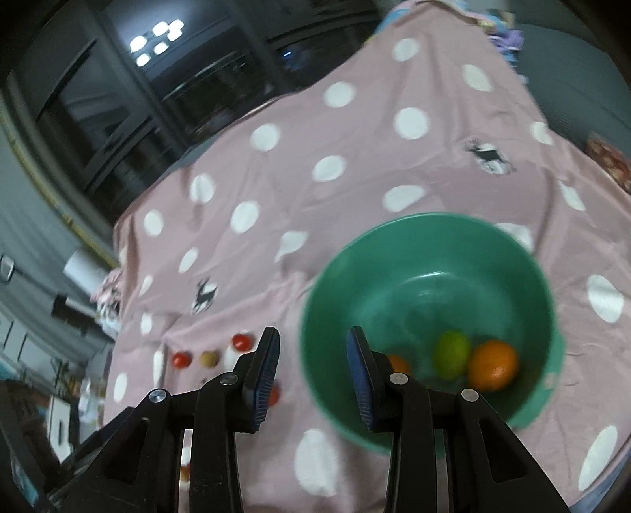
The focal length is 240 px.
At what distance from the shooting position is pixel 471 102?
0.306 metres

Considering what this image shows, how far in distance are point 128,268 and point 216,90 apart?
91.7 cm

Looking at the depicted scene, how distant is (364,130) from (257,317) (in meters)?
0.407

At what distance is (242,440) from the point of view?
0.725ft

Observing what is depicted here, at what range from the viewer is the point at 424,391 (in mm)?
69

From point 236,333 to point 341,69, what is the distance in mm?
592

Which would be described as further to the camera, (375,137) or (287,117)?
(287,117)

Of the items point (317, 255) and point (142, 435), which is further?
point (317, 255)

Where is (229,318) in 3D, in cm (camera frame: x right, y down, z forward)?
(-12.1, 6.7, 32.8)

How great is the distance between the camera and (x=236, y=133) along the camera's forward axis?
1.618 feet

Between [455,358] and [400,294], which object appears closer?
[455,358]

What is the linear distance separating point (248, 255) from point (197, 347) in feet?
0.610

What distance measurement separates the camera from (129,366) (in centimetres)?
39.2

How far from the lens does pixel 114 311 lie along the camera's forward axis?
1.954 ft

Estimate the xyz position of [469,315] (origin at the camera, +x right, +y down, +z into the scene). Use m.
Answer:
(0.151, 0.043, 0.200)

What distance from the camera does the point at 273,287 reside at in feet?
1.021

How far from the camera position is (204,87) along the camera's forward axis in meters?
0.826
